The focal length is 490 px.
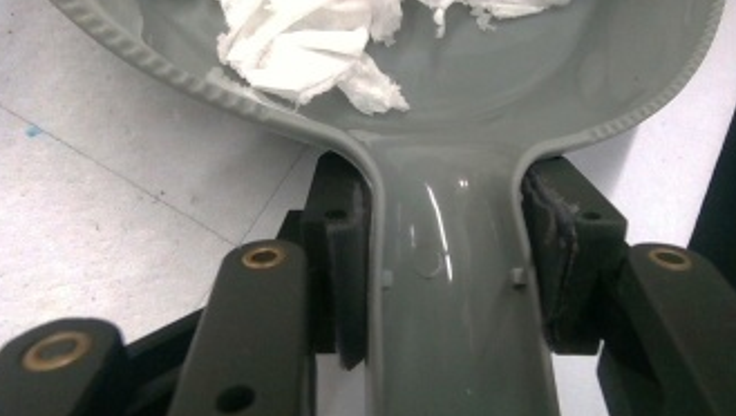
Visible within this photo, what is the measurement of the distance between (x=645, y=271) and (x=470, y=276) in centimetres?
2.7

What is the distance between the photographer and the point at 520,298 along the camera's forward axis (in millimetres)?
78

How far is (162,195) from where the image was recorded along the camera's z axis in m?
0.112

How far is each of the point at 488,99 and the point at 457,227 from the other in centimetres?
4.4

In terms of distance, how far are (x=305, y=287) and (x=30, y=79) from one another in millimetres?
91

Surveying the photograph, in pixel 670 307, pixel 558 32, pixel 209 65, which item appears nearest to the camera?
pixel 670 307

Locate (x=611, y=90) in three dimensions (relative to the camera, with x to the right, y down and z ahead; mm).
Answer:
(54, -26, 104)

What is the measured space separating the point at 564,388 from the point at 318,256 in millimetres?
83

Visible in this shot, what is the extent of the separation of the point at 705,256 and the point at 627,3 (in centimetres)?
15.7

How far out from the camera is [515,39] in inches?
4.86

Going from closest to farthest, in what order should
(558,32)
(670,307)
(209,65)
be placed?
(670,307) → (209,65) → (558,32)

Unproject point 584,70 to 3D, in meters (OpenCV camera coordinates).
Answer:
(0.053, -0.033, 0.115)

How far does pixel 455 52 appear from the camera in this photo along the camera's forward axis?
0.395 feet

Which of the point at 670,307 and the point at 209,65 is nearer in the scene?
the point at 670,307

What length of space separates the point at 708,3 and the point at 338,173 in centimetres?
9.2

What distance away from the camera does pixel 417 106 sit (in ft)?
0.370

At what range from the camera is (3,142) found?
0.359 feet

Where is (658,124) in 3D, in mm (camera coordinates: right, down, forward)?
(90, -26, 144)

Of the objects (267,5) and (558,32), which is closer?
(267,5)

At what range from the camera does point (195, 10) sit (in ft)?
0.348

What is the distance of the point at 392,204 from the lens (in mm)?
89

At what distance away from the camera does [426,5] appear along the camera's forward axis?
121 millimetres
